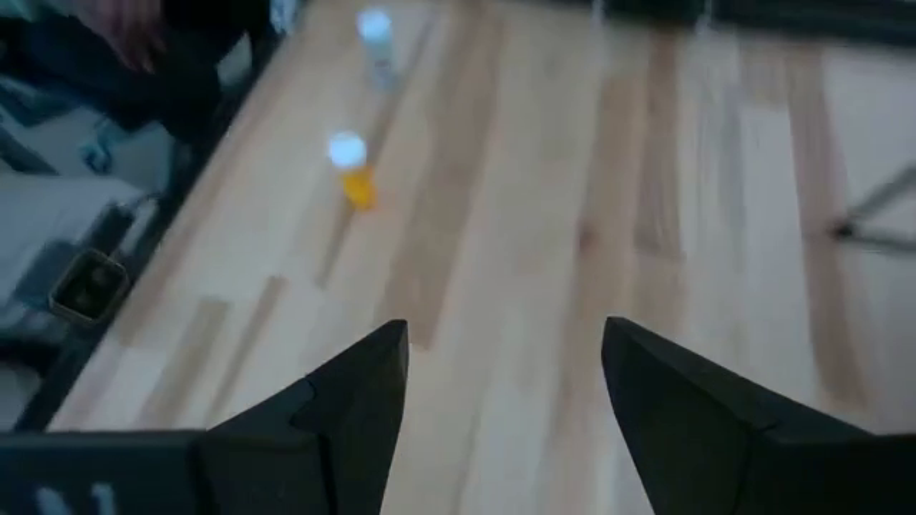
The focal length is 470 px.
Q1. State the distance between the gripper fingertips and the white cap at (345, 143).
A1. ~10.4 inches

